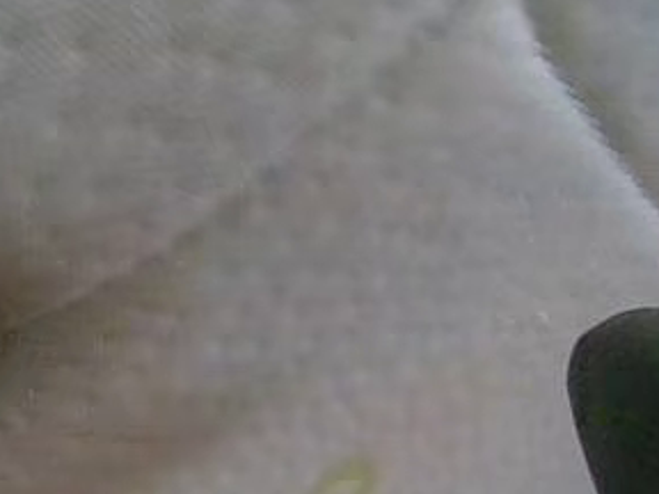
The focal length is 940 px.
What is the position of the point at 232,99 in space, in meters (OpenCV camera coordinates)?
(-0.009, -0.014, 0.086)

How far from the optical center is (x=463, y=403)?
15.7 cm

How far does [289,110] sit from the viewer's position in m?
0.090

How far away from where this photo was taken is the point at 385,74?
0.302 ft

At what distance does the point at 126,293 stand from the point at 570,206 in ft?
0.202

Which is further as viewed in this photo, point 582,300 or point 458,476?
point 458,476

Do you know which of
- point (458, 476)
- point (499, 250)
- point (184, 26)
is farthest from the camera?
point (458, 476)

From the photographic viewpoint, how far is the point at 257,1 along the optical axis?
3.16 inches

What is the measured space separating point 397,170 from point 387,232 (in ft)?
0.035

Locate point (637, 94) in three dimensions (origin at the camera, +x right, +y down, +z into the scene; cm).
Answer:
(3.7, -1.8, 11.7)

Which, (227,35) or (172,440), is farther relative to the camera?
(172,440)

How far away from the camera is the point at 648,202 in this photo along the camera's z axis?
0.450ft

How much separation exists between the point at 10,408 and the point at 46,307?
0.056ft

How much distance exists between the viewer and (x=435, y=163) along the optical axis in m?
0.106

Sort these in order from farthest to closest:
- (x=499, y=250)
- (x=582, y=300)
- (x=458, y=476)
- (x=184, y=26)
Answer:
(x=458, y=476), (x=582, y=300), (x=499, y=250), (x=184, y=26)

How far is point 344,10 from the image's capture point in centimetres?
8.5

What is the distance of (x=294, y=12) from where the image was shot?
8.3 centimetres

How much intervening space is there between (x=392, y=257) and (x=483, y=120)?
0.021 m

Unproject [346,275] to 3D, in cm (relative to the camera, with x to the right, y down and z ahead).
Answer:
(0.2, 0.4, 11.4)

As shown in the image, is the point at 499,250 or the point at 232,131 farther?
the point at 499,250

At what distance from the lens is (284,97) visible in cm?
8.9

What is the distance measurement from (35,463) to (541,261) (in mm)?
75
